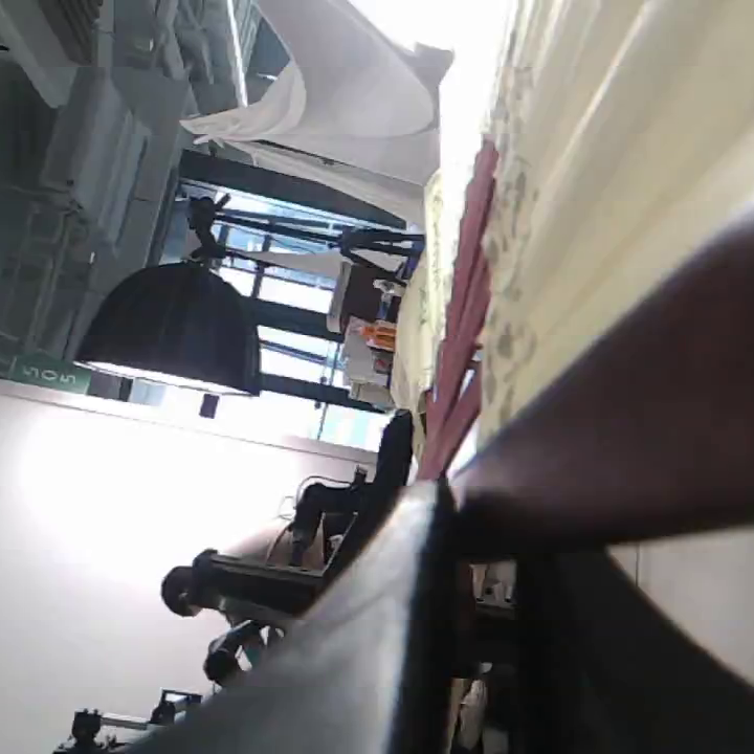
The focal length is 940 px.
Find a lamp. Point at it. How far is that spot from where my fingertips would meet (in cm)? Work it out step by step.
Where the fingertips would meet: at (482, 550), depth ≈ 12.1 cm
Lamp: at (171, 333), depth ≈ 362.0 cm
Ahead = object depth − fingertip depth = 362.0 − 12.1 = 349.9 cm
Right of the fingertips ≈ -119.0 cm
Down from the fingertips ≈ 2.0 cm
Straight-line distance = √(ahead² + right² + down²) = √(349.9² + (-119.0)² + 2.0²) = 369.6 cm
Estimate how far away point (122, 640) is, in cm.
355.7
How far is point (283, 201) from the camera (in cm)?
413.2
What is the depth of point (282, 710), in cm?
6.5
